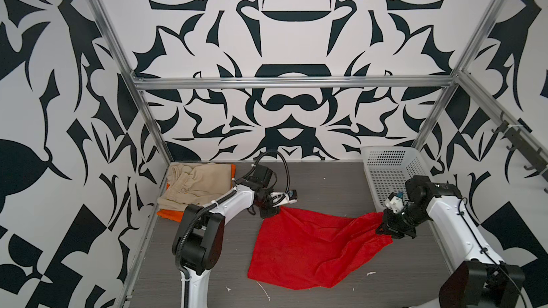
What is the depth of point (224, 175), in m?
1.130
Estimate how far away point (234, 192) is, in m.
0.661
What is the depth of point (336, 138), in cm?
119.3
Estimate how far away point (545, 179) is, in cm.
61.0
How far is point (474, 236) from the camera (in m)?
0.485
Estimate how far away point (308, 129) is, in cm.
115.5
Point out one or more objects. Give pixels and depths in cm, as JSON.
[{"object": "aluminium frame", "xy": [543, 157], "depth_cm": 61.8}]
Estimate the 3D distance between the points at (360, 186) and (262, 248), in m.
0.502
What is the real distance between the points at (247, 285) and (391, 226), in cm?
50.7
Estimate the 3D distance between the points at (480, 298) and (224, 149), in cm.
107.0
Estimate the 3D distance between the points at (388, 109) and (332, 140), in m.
0.272
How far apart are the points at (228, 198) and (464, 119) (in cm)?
90.0
